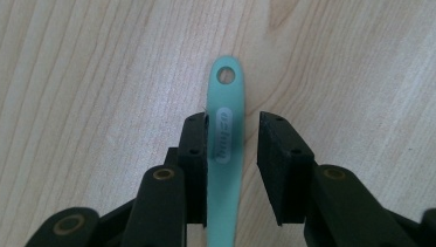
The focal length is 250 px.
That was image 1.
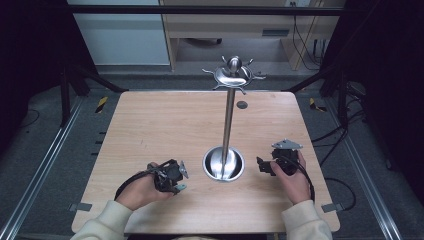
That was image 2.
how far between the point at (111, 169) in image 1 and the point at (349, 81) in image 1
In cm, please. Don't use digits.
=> Twelve centimetres
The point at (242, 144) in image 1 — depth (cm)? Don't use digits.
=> Ten centimetres
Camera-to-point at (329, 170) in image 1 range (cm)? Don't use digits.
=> Seven centimetres
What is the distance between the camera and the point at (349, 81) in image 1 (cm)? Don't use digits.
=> Twelve centimetres
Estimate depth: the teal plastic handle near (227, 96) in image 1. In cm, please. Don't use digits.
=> Eleven centimetres
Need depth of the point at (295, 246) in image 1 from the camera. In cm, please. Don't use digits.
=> Thirteen centimetres
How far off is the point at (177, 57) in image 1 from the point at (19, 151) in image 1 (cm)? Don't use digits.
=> Nine centimetres
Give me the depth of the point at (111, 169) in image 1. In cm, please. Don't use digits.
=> Twelve centimetres
